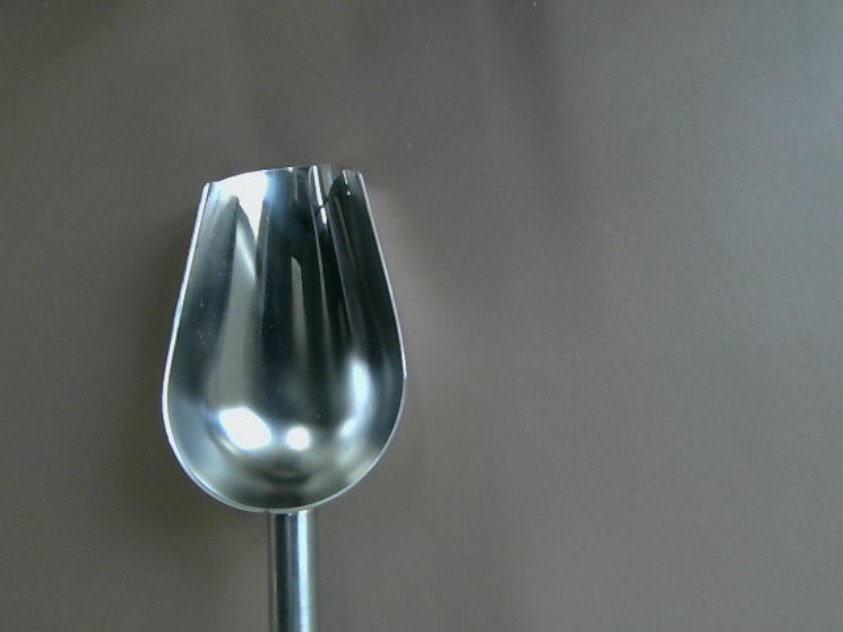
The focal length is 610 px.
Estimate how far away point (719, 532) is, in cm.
25.2
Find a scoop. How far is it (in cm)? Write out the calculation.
Pixel: (285, 375)
Opposite edges: (164, 373), (399, 414)
Apparent size = √((399 − 164)² + (414 − 373)²) = 239 px
Actual size ≈ 9.6 cm
Distance from the camera = focal length × actual size ÷ apparent size = 610 × 9.6 ÷ 239 = 24.5 cm
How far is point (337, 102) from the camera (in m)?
0.277
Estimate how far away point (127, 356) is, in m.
0.286
